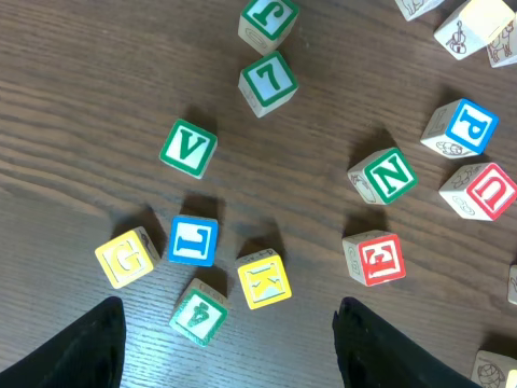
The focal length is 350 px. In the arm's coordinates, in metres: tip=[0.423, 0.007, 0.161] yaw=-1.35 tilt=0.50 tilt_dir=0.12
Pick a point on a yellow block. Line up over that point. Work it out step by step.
Yellow block: at (262, 274)
Going straight down, the gripper lands at: (214, 253)
Offset right in the picture ≈ 0.032 m
Offset up in the picture ≈ -0.013 m
Picture right, in the arm's axes = (cos(yaw), sin(yaw)) = (cos(-1.35), sin(-1.35)) = (0.219, -0.976)
Picture up, in the arm's axes = (-sin(yaw), cos(yaw)) = (0.976, 0.219)
Move = offset right × picture right + offset up × picture up = 0.032 × (0.219, -0.976) + (-0.013) × (0.976, 0.219) = (-0.006, -0.034) m
Target = tip + move = (0.423, 0.007) + (-0.006, -0.034) = (0.417, -0.027) m
Distance to move = √((-0.006)² + (-0.034)²) = 0.035 m
Lined up before the move (within 0.02 m)? 0.035 ≥ 0.02, so no
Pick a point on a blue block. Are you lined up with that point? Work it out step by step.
Blue block: at (195, 231)
Going straight down, the gripper lands at: (214, 253)
Offset right in the picture ≈ -0.013 m
Offset up in the picture ≈ 0.015 m
Picture right, in the arm's axes = (cos(yaw), sin(yaw)) = (cos(-1.35), sin(-1.35)) = (0.219, -0.976)
Picture up, in the arm's axes = (-sin(yaw), cos(yaw)) = (0.976, 0.219)
Move = offset right × picture right + offset up × picture up = -0.013 × (0.219, -0.976) + 0.015 × (0.976, 0.219) = (0.012, 0.016) m
Target = tip + move = (0.423, 0.007) + (0.012, 0.016) = (0.435, 0.023) m
Distance to move = √(0.012² + 0.016²) = 0.02000 m
Lined up (within 0.02 m)? 0.02000 ≥ 0.02, so no
